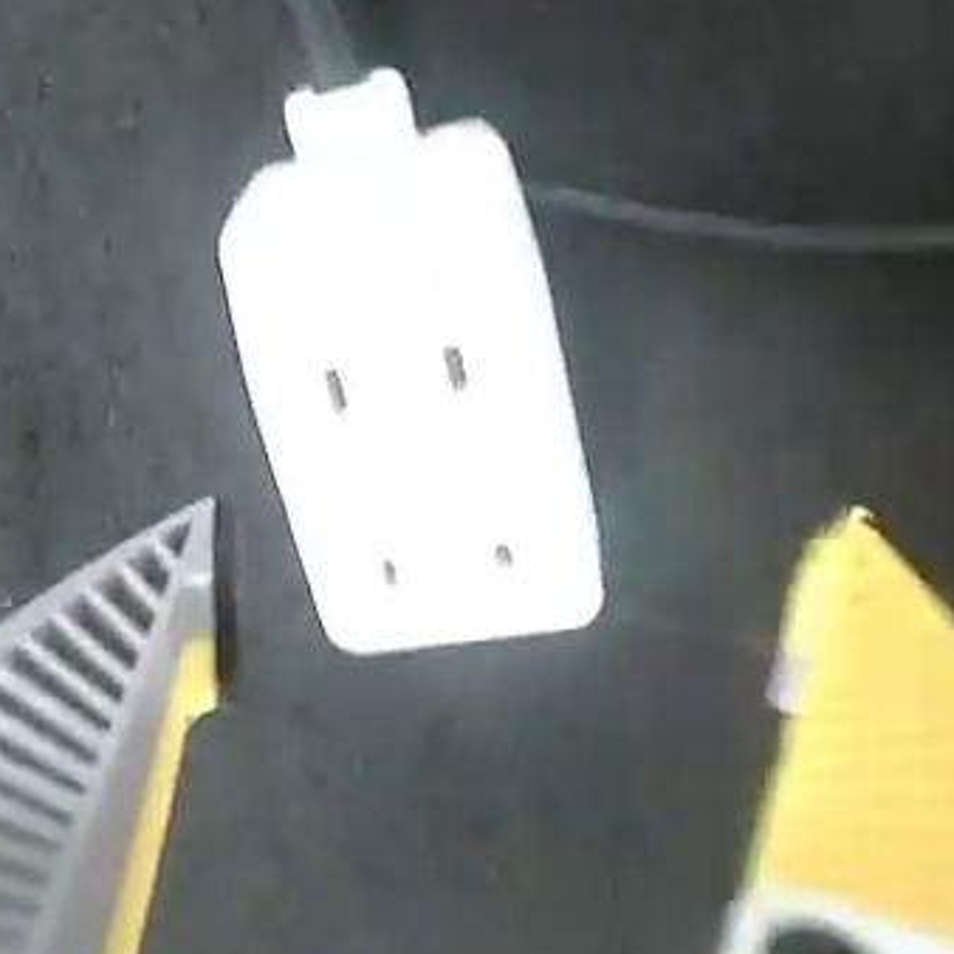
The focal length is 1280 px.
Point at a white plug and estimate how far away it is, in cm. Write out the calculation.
Pixel: (379, 258)
Opposite edges: (340, 91), (467, 641)
Size in the image = √((467 − 340)² + (641 − 91)²) = 564 px
Actual size ≈ 5.0 cm
Distance = focal length × actual size / size in the image = 1280 × 5.0 / 564 = 11.3 cm
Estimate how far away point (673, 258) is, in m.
0.135
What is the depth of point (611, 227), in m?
0.133
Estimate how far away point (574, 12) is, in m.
0.125
